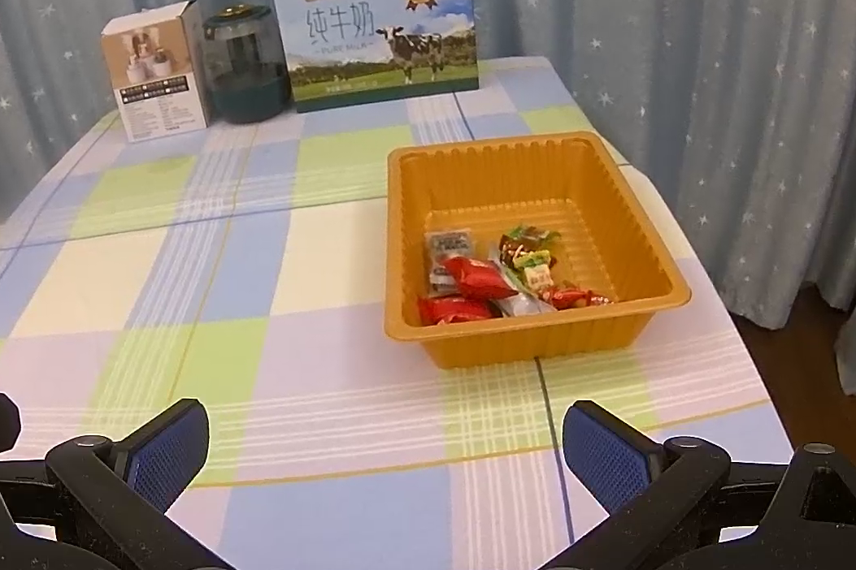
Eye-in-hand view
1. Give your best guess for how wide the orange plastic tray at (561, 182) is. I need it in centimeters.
22
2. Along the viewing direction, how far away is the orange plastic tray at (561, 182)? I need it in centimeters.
61
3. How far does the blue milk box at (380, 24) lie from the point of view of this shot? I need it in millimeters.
817
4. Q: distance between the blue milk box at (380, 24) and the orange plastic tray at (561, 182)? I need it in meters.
0.38
